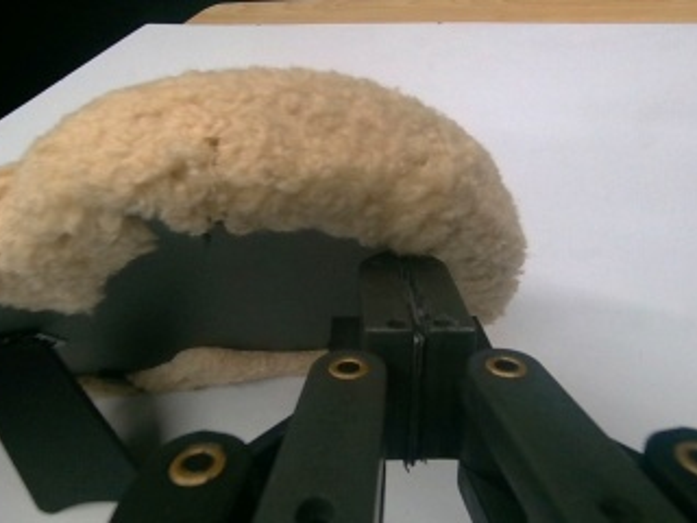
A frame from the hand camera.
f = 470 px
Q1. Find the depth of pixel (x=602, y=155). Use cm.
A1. 22.1 centimetres

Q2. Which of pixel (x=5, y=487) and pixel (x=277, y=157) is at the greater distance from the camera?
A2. pixel (x=5, y=487)

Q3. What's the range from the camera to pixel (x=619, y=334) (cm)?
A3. 16.1 centimetres

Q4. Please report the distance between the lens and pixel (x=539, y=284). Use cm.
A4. 18.4 centimetres

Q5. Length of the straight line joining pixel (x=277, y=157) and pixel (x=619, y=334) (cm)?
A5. 13.9 centimetres

